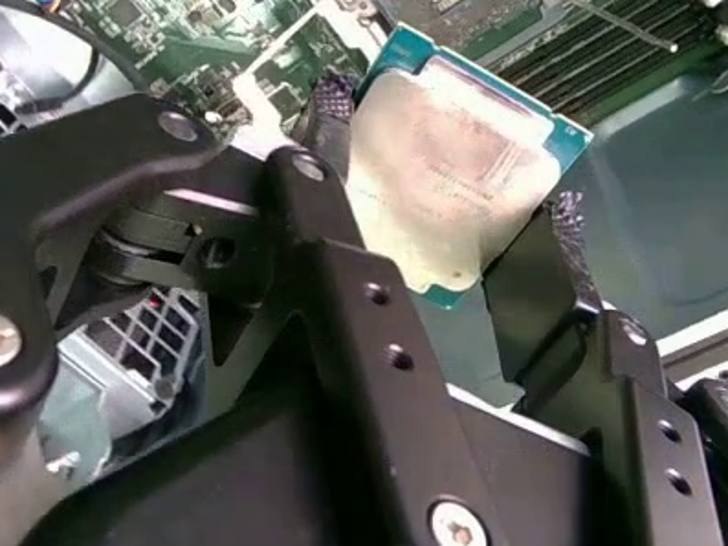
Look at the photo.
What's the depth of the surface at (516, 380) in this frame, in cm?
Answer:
approx. 13.5 centimetres
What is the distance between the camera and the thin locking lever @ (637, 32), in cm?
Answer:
approx. 30.4 centimetres
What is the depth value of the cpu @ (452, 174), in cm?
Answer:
approx. 14.3 centimetres
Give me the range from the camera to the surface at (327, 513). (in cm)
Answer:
approx. 6.8 centimetres
